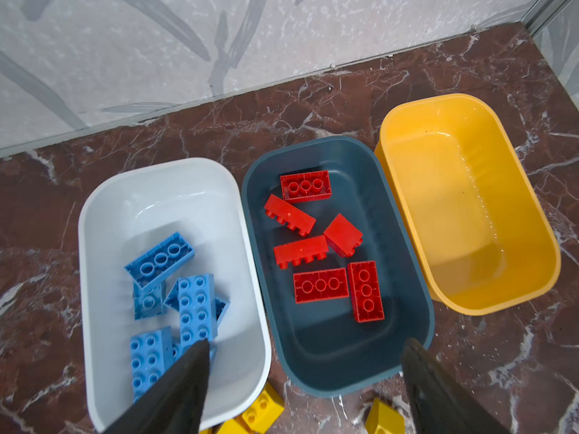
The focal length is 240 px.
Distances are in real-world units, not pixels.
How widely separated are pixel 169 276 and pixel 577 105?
748 millimetres

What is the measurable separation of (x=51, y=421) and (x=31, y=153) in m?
0.309

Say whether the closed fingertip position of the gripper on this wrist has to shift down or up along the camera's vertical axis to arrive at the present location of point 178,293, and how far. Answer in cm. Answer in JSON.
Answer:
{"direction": "down", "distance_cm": 2.5}

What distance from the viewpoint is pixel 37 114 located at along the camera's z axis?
34.1 centimetres

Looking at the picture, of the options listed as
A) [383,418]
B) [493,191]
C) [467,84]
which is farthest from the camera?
[467,84]

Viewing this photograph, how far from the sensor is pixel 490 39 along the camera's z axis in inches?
16.23

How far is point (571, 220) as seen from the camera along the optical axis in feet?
1.095

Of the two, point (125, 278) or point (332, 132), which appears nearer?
point (125, 278)

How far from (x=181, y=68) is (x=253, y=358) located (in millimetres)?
359

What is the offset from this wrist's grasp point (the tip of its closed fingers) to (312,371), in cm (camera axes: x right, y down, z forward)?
(1.9, 10.5, 16.5)

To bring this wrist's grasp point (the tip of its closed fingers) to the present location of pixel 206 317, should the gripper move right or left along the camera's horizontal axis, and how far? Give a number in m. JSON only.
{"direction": "left", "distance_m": 0.090}

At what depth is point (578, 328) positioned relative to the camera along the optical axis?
299mm

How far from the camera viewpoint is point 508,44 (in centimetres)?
41.0

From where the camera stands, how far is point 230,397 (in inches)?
9.41

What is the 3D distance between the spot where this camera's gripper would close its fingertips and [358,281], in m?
0.216

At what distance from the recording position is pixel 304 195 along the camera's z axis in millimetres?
319

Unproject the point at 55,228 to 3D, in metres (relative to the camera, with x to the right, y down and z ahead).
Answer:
(-0.294, 0.013, 0.326)

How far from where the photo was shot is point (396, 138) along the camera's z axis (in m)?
0.349

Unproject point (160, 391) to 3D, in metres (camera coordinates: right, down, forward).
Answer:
(-0.036, 0.046, 0.071)

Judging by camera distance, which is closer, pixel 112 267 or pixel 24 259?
pixel 112 267

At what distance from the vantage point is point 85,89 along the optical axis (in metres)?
0.330

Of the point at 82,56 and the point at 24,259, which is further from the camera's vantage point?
the point at 24,259

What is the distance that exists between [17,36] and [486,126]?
54.1cm

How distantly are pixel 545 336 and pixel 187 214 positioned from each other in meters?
0.492

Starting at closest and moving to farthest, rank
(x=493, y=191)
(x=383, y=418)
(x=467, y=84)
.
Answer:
(x=383, y=418)
(x=493, y=191)
(x=467, y=84)

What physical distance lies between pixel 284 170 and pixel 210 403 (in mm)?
248

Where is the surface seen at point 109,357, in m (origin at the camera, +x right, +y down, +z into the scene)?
(-0.172, 0.126, 0.245)
